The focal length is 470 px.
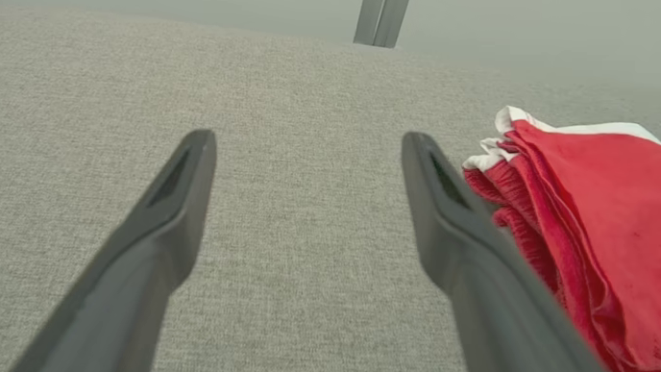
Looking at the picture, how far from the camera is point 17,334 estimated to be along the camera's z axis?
0.613ft

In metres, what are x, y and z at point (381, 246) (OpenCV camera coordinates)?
(0.027, 0.031, 0.257)

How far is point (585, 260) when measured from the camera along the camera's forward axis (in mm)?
220

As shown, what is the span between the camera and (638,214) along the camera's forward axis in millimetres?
247

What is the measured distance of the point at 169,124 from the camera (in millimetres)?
294

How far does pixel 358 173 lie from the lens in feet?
0.970

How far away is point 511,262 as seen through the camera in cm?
7.6

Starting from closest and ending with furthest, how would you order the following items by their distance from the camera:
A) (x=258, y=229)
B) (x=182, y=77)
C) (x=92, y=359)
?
(x=92, y=359) → (x=258, y=229) → (x=182, y=77)

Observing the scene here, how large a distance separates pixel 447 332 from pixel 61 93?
277mm

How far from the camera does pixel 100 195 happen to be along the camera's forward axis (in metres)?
0.242

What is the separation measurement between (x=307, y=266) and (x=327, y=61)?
0.769 ft

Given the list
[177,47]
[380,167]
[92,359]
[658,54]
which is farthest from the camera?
[658,54]

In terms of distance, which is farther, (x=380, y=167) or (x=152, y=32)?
(x=152, y=32)

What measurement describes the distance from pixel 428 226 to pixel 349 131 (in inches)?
9.64

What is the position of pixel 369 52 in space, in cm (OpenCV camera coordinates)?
(3.9, -13.3, 45.6)

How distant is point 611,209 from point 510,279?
0.202 metres

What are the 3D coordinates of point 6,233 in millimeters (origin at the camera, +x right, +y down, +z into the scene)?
(-155, 23, 215)

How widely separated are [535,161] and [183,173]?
0.219 m

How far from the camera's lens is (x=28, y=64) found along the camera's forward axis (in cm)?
31.9

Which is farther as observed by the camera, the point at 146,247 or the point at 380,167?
the point at 380,167

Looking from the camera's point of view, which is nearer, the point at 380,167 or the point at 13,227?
the point at 13,227

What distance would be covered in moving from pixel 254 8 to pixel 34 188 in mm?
575

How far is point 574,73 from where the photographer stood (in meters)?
0.863
